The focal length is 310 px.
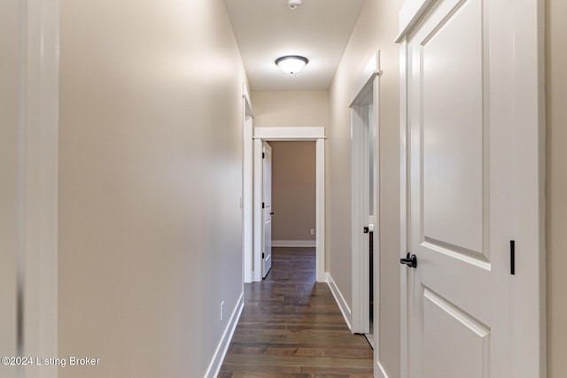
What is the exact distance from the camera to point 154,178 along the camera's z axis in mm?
1122

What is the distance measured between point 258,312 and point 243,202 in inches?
44.0

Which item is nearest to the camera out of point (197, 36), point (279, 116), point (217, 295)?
point (197, 36)

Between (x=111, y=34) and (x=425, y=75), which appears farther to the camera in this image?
(x=425, y=75)

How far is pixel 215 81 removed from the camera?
2037 mm

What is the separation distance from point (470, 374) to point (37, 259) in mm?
1269

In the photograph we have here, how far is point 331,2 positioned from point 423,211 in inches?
69.9

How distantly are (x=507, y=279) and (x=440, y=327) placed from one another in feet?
1.50

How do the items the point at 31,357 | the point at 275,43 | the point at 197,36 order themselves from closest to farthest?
the point at 31,357, the point at 197,36, the point at 275,43

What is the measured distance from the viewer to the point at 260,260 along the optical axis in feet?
13.5

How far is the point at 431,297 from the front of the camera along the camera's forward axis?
1.30 m

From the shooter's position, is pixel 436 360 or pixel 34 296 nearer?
pixel 34 296

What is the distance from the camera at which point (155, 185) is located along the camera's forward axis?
1.13 meters

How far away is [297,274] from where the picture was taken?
4438 millimetres

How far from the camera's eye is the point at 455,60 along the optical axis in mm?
1114

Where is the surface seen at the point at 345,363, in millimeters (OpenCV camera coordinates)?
(433, 1211, 2154)

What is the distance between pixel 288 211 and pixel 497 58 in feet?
19.9

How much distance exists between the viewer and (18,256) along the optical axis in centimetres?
53

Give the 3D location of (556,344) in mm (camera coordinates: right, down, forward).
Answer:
(631, 360, 717)

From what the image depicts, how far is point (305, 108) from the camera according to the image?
4.21 m

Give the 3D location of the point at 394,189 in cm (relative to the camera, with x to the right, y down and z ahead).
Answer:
(61, 0, 170)

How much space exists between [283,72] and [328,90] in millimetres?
846

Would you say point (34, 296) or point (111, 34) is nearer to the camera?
point (34, 296)
